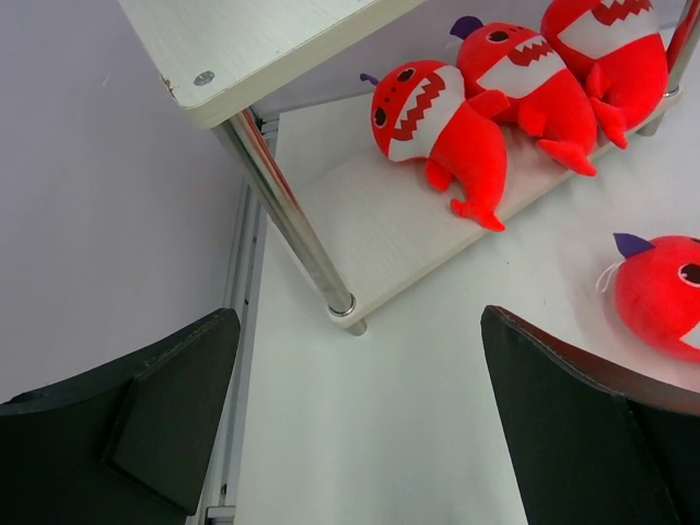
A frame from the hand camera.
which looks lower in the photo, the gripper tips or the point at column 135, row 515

In the photo, the point at column 135, row 515 appears lower than the gripper tips.

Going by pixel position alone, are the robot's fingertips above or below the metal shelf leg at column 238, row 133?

In the frame, the robot's fingertips are below the metal shelf leg at column 238, row 133.

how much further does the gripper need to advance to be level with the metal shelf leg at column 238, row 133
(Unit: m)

Depth-wise, along the approach, the metal shelf leg at column 238, row 133 lies in front of the fingers by 0.137 metres.

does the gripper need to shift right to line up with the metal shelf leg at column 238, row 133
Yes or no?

no

